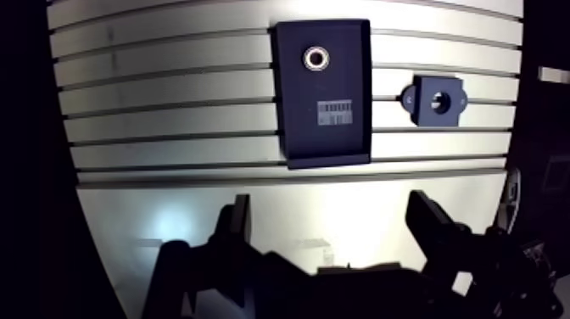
From this vantage point, how far off is the dark grey block-shaped housing at (x=422, y=113)? (in mm) A rough figure will do. Answer in JSON.
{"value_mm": 443}

How long would a straight line from the surface at (x=104, y=196) to the flat dark rectangular tray at (x=297, y=110) be? (in mm) A rough figure will do. Answer in JSON.
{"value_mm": 359}

Work out how far the dark grey block-shaped housing at (x=422, y=113) is from the silver slotted aluminium table at (x=170, y=136). (in mm) A rough figure will do. Answer in JSON.
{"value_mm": 387}

What is the Euclidean distance between the surface at (x=131, y=104) and the small white barcode label at (x=335, y=111)? (in mm) A rough figure will do. Answer in JSON.
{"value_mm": 311}

